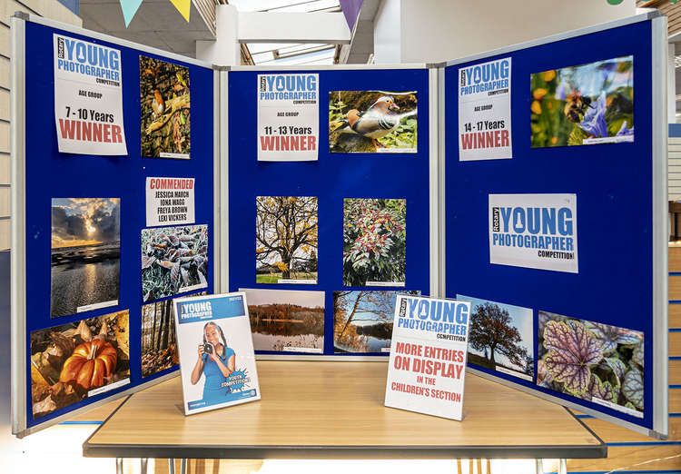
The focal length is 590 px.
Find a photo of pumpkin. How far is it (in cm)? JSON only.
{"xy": [78, 360], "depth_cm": 156.9}
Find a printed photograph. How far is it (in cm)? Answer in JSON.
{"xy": [84, 254], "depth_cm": 159.0}
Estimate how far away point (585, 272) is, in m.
1.584
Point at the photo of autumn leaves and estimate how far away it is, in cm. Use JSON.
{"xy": [164, 109], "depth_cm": 176.6}
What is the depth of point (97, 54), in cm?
160.3
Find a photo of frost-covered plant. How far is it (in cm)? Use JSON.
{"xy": [591, 361], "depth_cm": 157.3}
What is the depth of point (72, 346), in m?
1.560
